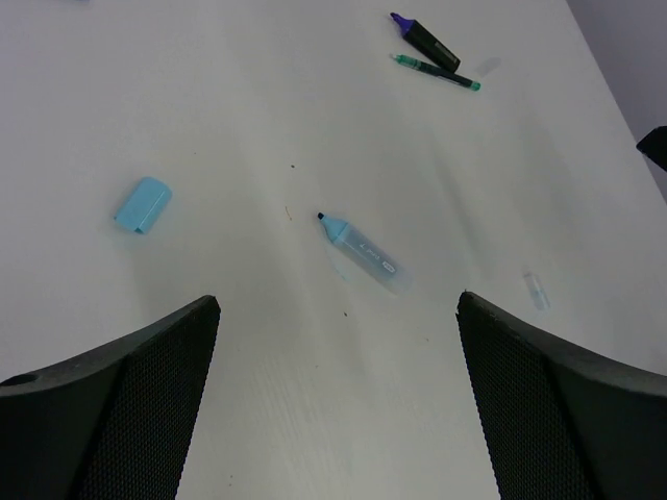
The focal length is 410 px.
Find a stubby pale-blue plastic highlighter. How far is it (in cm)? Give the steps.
Pixel: (362, 253)
Endpoints: (318, 214), (407, 288)
Span in pixels = sqrt((407 - 318)^2 + (288 - 214)^2) = 116 px
Actual span: about 10.5 cm
Distance = focal length * actual span / span in pixels = 410 * 10.5 / 116 = 37.1 cm
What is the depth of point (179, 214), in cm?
31.1
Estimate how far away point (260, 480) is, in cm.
28.1
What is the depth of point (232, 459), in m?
0.278
